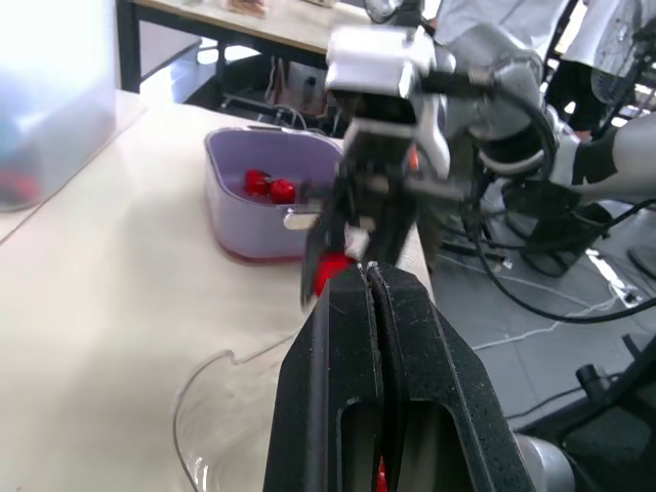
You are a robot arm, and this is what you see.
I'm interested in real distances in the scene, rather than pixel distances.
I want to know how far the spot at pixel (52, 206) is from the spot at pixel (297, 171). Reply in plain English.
About 10.0 inches apart.
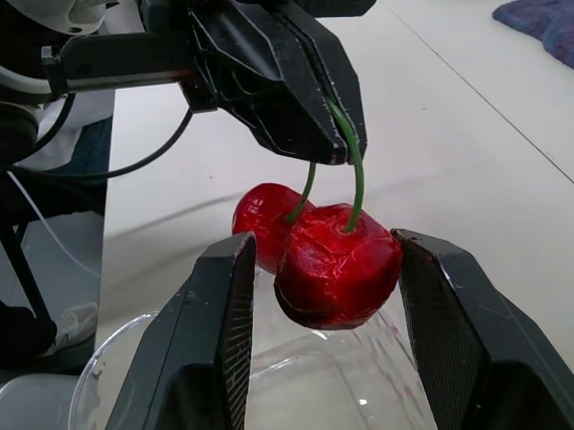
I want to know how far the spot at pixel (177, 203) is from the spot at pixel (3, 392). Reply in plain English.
About 9.8 inches apart.
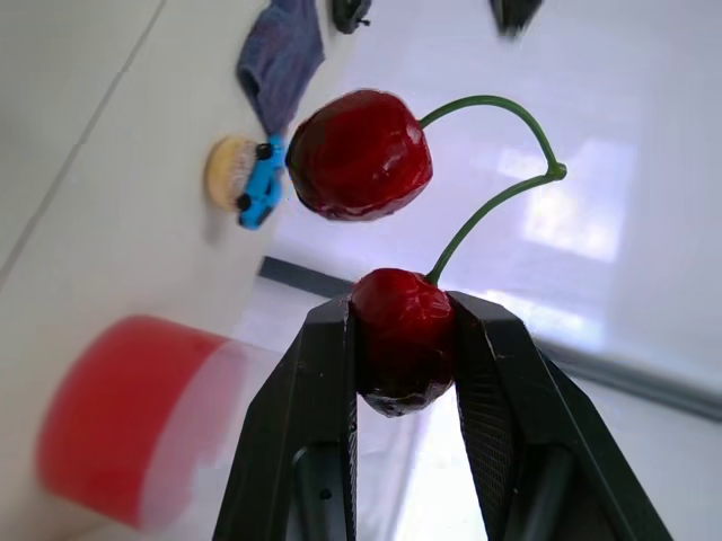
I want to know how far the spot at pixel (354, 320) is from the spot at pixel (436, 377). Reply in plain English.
About 0.8 inches apart.
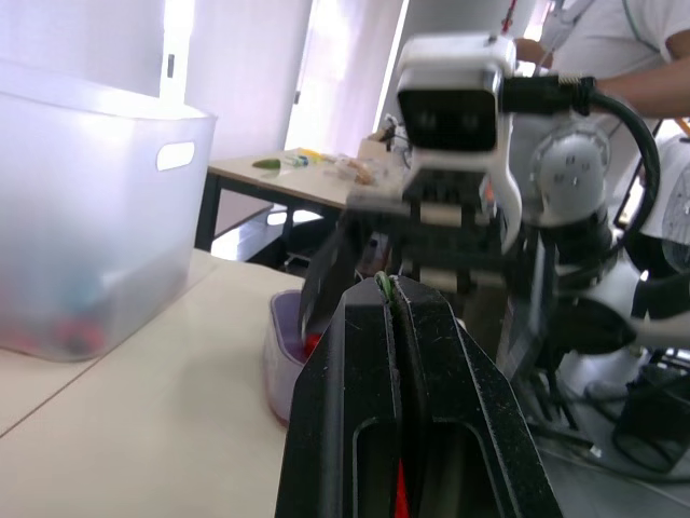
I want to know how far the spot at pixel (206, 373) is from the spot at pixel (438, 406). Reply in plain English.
About 15.6 inches apart.
